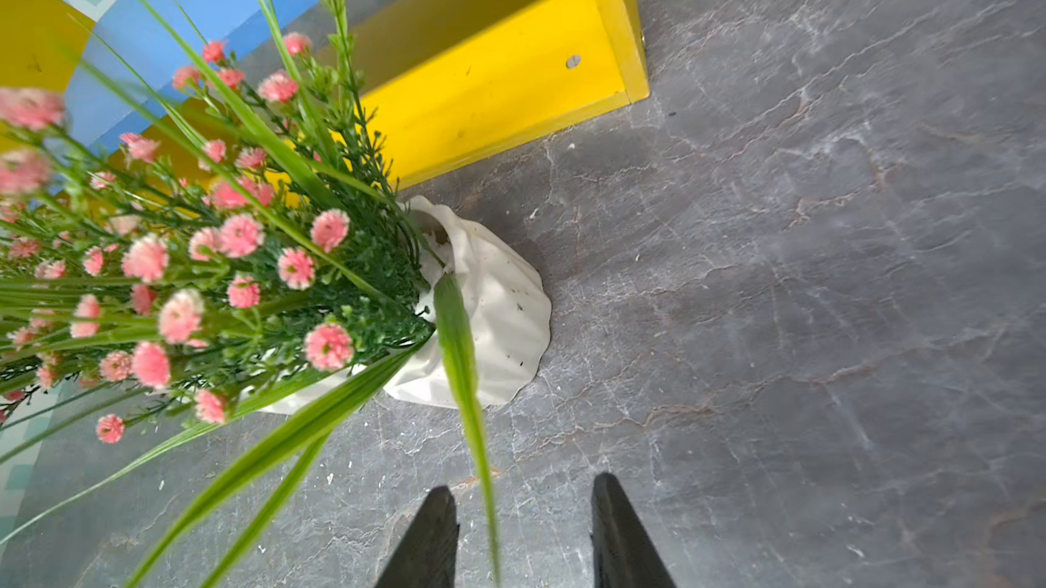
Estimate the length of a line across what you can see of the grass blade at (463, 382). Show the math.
Real size ≈ 13.6 cm
Edges: (442, 277), (499, 554)
Size in pixels = √((499 - 442)² + (554 - 277)²) = 283 px
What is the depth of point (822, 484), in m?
0.158
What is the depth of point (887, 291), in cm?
16.5
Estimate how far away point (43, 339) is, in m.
0.165
